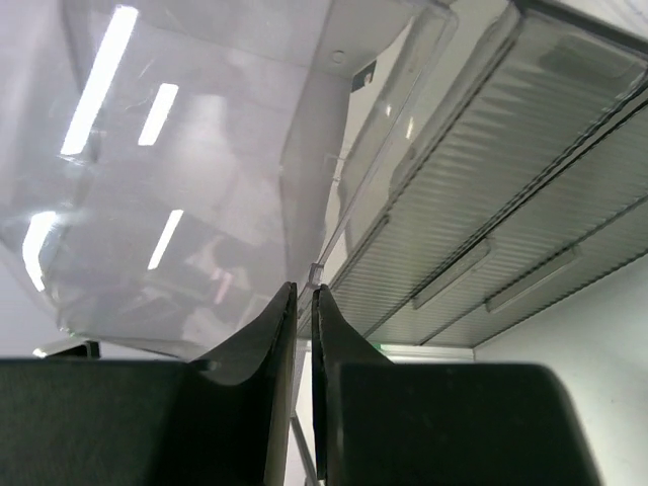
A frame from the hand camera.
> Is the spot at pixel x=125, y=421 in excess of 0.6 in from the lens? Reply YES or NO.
YES
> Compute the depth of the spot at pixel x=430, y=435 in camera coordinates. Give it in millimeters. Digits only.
30
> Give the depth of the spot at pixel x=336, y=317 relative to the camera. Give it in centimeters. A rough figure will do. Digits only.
11
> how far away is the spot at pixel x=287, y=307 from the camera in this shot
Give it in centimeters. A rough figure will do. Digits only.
12
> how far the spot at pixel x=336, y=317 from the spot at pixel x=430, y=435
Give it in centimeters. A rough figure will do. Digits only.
8
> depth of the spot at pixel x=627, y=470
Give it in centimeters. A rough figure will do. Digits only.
21
